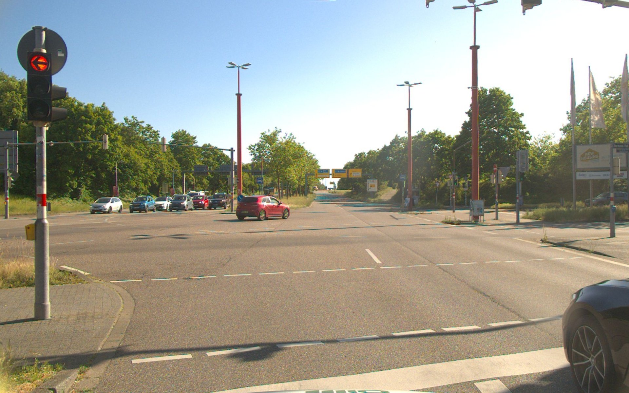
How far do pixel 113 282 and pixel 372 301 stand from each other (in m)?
4.79

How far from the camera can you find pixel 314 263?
12149mm

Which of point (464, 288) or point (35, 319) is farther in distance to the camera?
point (464, 288)

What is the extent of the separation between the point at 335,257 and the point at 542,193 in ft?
195

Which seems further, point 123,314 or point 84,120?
point 84,120

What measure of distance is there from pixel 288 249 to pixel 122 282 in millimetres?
6100

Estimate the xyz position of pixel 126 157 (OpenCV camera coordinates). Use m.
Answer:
(-27.64, -4.90, 75.79)

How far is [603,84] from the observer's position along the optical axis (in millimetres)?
38891

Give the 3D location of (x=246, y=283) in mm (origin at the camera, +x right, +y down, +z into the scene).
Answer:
(-1325, 1554, 9577)

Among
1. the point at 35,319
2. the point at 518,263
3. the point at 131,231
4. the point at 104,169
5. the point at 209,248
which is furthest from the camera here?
the point at 104,169

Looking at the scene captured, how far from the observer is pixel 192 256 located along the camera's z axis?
1337 cm

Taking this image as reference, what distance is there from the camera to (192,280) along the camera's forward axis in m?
9.85

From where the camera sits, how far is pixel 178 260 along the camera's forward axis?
12.6 meters

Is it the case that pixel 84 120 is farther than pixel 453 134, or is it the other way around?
pixel 453 134

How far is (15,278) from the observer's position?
935cm

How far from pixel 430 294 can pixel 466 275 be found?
2346mm

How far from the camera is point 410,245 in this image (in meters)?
16.8

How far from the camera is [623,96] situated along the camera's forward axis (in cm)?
3415

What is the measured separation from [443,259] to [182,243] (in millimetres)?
8435

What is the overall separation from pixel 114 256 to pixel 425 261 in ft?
25.1

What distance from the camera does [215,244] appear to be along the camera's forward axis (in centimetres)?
1638

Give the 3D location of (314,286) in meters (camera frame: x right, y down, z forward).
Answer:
(-0.09, 1.55, 9.27)

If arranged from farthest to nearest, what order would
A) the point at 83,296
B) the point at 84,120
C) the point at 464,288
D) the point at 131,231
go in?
1. the point at 84,120
2. the point at 131,231
3. the point at 464,288
4. the point at 83,296
